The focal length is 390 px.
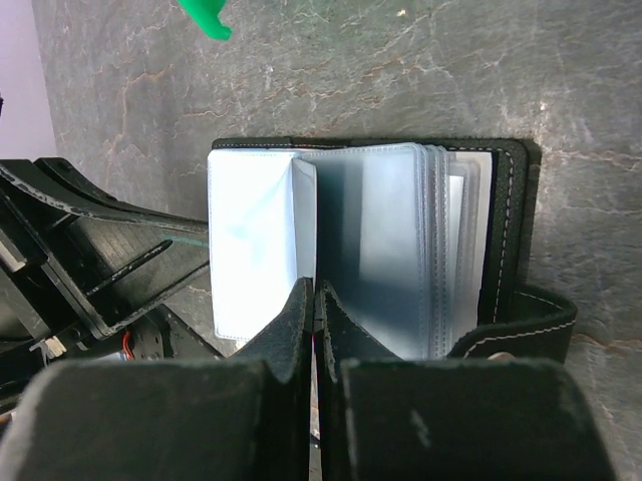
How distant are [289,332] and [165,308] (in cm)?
27.0

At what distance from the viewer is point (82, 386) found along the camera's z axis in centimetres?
3.3

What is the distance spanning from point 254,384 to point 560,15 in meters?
0.114

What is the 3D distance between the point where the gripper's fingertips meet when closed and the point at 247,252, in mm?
54

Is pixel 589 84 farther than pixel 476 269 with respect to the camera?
No

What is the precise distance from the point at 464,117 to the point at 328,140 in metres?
0.059

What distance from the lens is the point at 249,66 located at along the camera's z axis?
0.619ft

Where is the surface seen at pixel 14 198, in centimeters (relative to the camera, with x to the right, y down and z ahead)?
(-14.9, -2.1, 19.1)

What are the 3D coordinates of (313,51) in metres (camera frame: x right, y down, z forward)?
(-0.002, -0.077, 0.158)

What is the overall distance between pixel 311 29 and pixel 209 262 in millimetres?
124

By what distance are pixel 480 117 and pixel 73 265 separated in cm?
19.9

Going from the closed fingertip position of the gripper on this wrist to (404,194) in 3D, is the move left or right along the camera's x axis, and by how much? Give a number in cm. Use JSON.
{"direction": "right", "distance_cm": 2.9}

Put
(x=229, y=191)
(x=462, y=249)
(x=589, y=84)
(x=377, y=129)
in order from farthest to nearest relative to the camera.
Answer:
(x=229, y=191) > (x=377, y=129) > (x=462, y=249) > (x=589, y=84)

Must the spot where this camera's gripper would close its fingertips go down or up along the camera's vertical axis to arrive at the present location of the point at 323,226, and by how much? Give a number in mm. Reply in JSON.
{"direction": "up", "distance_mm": 23}

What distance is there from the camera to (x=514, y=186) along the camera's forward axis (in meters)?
0.110

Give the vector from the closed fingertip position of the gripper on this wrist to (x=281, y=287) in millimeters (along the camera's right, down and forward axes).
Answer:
(-15, 3, 32)

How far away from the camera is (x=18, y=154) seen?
54.6cm

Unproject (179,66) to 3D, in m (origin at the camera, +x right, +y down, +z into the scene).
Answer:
(-0.085, -0.107, 0.238)

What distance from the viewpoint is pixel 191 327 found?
0.303 m

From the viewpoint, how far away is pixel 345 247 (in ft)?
0.476

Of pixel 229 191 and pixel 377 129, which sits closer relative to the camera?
pixel 377 129

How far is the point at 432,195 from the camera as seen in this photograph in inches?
4.64

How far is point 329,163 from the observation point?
0.145 metres

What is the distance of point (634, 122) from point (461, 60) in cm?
4.8

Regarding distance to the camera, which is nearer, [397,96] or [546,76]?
[546,76]

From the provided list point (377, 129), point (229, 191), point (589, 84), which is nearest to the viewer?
point (589, 84)

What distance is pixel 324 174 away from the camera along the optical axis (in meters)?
0.148
